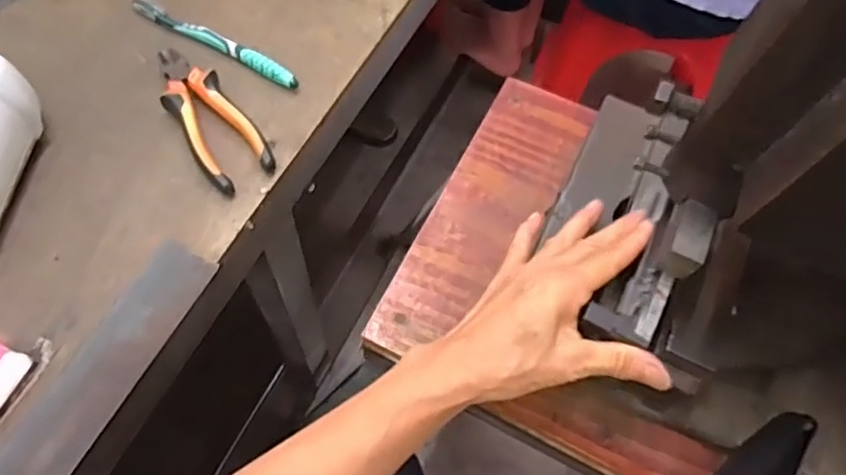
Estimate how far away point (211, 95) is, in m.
0.507
